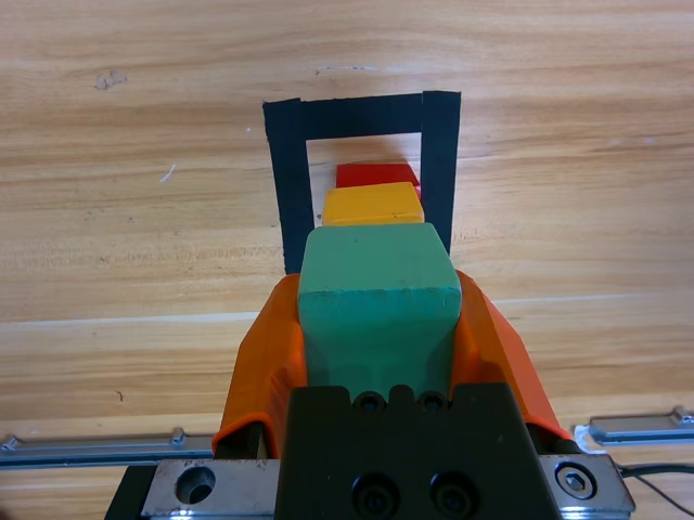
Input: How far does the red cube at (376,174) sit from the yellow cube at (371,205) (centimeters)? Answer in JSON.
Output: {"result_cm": 6.7}
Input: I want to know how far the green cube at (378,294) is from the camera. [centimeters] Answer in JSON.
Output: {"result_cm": 11.0}
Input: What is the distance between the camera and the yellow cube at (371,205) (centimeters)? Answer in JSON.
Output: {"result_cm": 17.1}
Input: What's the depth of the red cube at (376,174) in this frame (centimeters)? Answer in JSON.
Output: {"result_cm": 23.3}
